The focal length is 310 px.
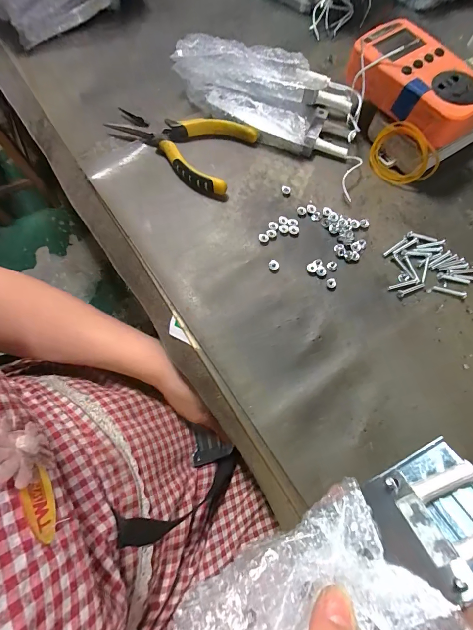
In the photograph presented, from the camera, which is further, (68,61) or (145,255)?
(68,61)

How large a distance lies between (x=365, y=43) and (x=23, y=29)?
391mm

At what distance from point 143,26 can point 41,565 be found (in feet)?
1.771

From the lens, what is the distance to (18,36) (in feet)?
1.214

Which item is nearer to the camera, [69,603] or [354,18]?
[69,603]

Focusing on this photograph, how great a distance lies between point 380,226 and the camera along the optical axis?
295 millimetres

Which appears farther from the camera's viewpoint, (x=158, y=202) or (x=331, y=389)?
(x=158, y=202)

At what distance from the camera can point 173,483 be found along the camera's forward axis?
11.74 inches

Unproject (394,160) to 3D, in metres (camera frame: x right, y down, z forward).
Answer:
(0.161, -0.157, 0.311)

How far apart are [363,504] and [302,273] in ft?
0.592

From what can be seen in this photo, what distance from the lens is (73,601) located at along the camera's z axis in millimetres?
156

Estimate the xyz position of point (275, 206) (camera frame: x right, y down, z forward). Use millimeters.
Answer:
(39, -107, 302)

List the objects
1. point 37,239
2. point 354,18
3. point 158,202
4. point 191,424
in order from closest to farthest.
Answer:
point 158,202, point 191,424, point 354,18, point 37,239

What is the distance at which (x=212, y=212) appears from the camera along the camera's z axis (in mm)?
299

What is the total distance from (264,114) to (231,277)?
17.4 centimetres

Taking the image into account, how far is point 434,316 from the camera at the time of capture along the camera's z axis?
0.874ft

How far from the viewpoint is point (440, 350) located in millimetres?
257

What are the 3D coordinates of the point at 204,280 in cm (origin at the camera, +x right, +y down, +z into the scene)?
(-2.9, -3.2, 28.1)

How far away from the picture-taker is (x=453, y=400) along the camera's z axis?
244mm

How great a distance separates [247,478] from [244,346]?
16.5cm

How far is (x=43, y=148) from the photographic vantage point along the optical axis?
361 millimetres

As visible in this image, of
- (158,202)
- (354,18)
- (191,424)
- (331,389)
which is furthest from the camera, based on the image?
(354,18)

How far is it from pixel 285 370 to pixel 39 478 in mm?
177
